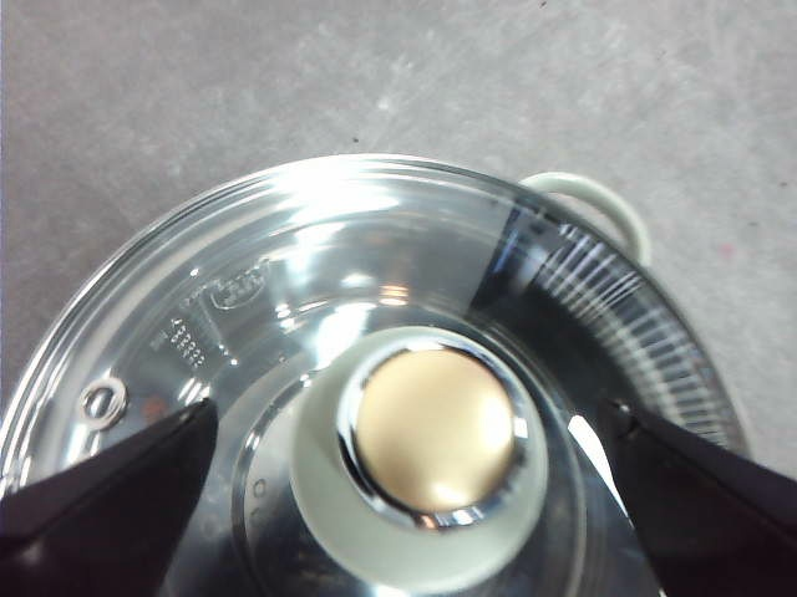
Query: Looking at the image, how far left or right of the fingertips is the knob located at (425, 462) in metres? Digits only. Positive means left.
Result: -0.004
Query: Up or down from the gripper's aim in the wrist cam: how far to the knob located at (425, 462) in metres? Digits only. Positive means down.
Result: +0.010
